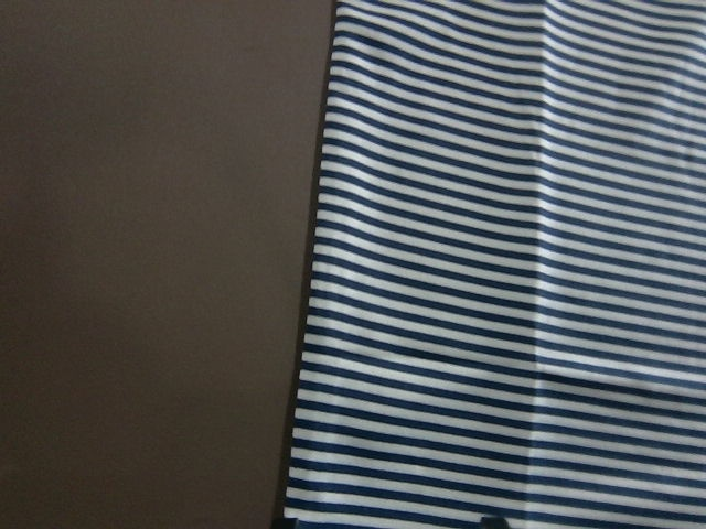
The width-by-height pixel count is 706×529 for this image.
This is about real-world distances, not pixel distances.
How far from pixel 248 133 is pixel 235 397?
0.318 feet

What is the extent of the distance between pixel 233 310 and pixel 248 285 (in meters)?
0.010

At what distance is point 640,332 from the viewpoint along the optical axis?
8.49 inches

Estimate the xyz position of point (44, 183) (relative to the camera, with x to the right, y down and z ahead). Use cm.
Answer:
(-10.8, -2.9, 17.9)

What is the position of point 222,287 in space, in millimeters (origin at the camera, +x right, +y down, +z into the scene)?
(-47, 7, 184)

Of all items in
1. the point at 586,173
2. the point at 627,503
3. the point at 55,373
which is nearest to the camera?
the point at 55,373

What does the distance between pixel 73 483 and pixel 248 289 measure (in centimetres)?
8.5

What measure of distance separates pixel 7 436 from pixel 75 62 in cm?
13.3

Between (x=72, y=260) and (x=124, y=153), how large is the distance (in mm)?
42

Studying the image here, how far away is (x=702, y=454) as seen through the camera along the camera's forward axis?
0.210 m

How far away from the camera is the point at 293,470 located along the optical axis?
178 millimetres

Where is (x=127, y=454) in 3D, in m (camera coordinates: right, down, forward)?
(-0.076, 0.063, 0.172)

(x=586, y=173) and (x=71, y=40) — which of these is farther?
(x=586, y=173)

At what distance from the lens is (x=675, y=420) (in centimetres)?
21.1

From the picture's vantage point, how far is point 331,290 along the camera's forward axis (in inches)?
7.47

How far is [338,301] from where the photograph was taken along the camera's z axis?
19.0 cm

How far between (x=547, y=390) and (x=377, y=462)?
0.074 meters

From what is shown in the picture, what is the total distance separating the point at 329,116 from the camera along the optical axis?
0.200 meters

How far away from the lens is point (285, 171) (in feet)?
0.637

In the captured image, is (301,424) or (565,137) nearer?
(301,424)

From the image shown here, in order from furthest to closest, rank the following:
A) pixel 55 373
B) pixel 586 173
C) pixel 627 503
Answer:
1. pixel 586 173
2. pixel 627 503
3. pixel 55 373

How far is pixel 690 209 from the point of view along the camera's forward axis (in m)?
0.229

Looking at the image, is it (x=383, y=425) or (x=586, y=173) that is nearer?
(x=383, y=425)
